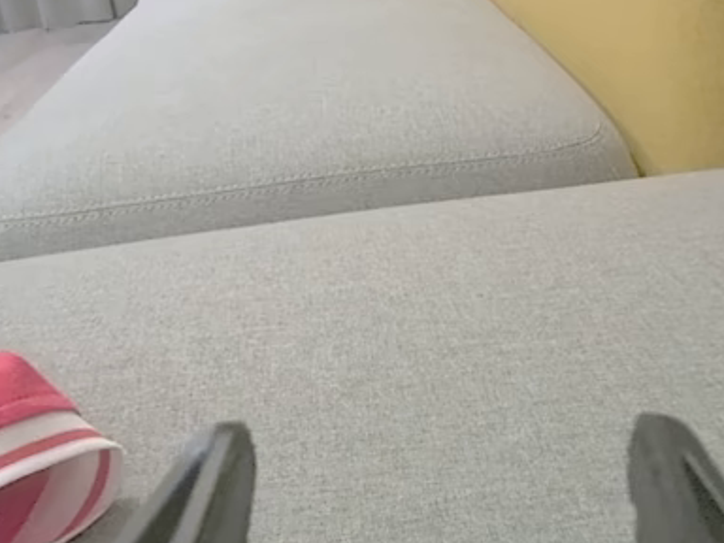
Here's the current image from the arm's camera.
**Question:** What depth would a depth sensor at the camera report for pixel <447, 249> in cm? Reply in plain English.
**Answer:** Along the camera's viewing axis, pixel <447, 249> is 43.5cm out.

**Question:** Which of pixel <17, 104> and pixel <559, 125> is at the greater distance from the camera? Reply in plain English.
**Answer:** In this photo, of pixel <17, 104> and pixel <559, 125>, the more distant one is pixel <17, 104>.

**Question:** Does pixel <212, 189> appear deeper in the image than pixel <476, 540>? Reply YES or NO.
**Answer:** YES

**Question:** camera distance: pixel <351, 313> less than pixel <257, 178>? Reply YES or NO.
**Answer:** YES

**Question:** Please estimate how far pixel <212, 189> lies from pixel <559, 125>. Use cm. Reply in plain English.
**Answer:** Pixel <559, 125> lies at a distance from pixel <212, 189> of about 27.6cm.

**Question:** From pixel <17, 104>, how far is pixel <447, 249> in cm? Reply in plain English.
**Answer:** As the crow flies, pixel <17, 104> to pixel <447, 249> is 243.9cm.

